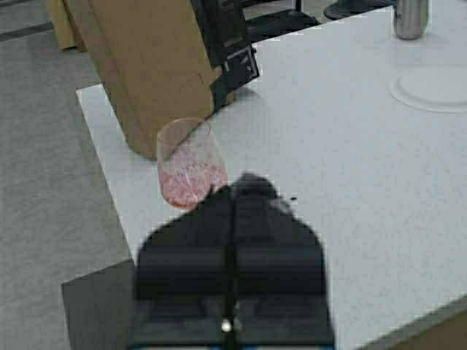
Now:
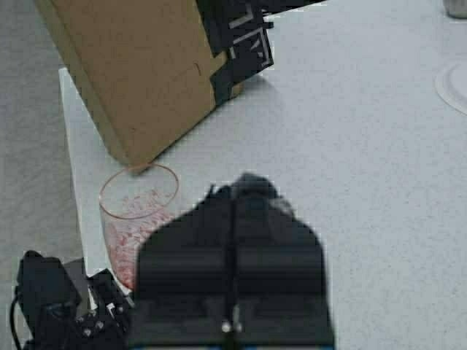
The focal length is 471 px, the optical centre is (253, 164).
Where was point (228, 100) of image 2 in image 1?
[223, 106]
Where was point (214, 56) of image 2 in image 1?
[213, 68]
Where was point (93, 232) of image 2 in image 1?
[124, 201]
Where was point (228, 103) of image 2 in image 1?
[223, 109]
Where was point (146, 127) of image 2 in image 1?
[162, 122]
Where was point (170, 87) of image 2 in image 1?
[180, 91]
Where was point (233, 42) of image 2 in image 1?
[227, 58]
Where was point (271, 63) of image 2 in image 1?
[258, 75]
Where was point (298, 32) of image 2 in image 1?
[277, 55]
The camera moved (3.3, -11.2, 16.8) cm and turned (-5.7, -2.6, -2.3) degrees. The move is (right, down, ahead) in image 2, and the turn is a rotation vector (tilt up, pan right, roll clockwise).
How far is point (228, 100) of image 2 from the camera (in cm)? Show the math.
Match in image 1: (223, 106)
Lens distortion: small
With the camera's turn undone = (223, 106) rotated by (5.7, 2.6, 2.3) degrees = (247, 57)
Disparity in y = 57 - 100 = -43 px
Pixels from centre = 57 - 164 = -107 px
Depth = (focal length · move down - pixels from centre · move ahead) / disparity = (471 · (-11.2) - (-107) · 16.8) / (-43) = (-5275.2 - (-1797.6)) / (-43) = -3477.6 / (-43) = 80.9 cm
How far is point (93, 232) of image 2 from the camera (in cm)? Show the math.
Match in image 1: (124, 201)
Lens distortion: small
With the camera's turn undone = (124, 201) rotated by (5.7, 2.6, 2.3) degrees = (147, 149)
Disparity in y = 149 - 232 = -83 px
Pixels from centre = 149 - 164 = -15 px
Depth = (focal length · move down - pixels from centre · move ahead) / disparity = (471 · (-11.2) - (-15) · 16.8) / (-83) = (-5275.2 - (-252)) / (-83) = -5023.2 / (-83) = 60.5 cm
